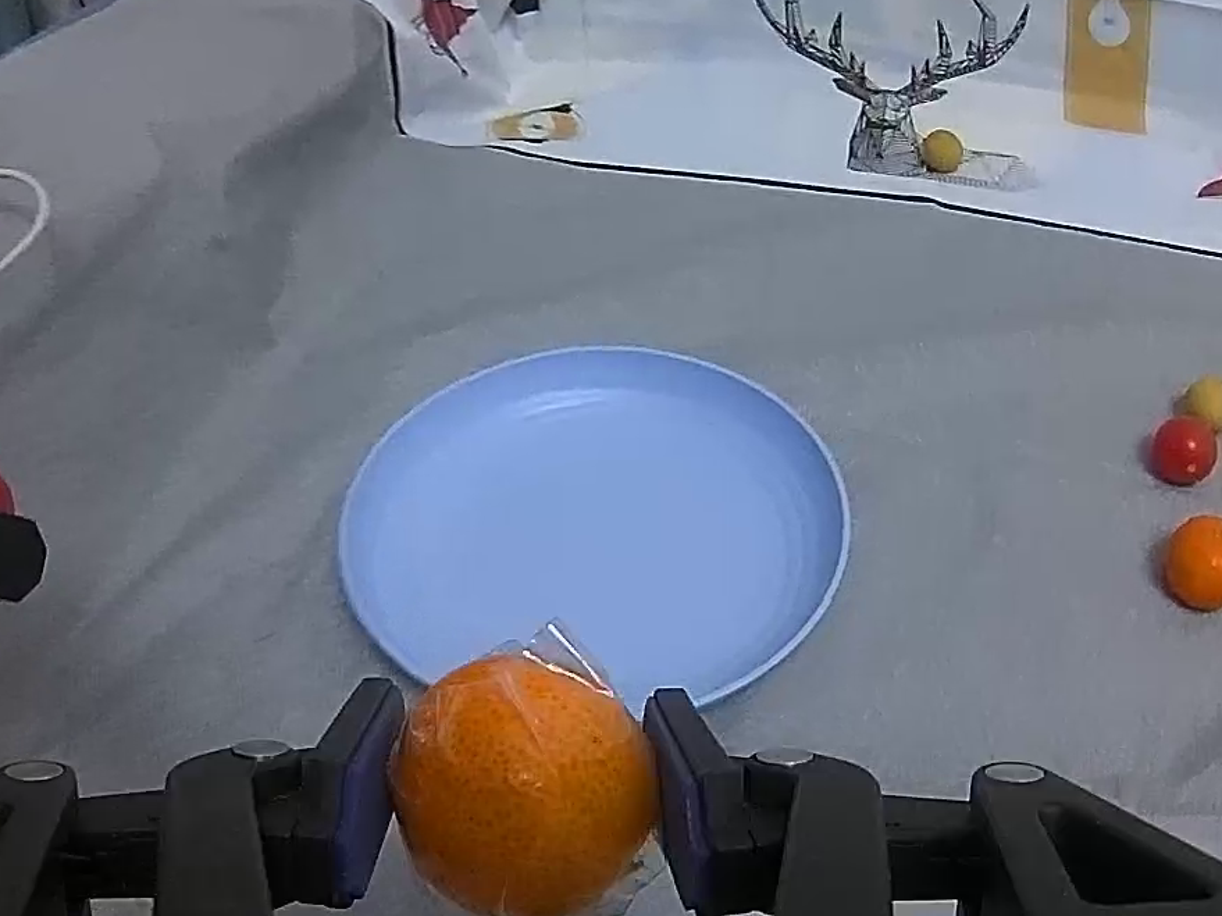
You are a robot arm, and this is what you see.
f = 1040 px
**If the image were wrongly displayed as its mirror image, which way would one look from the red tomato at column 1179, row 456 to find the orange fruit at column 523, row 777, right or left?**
Right.

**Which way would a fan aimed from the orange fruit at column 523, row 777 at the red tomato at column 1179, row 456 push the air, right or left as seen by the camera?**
Right.

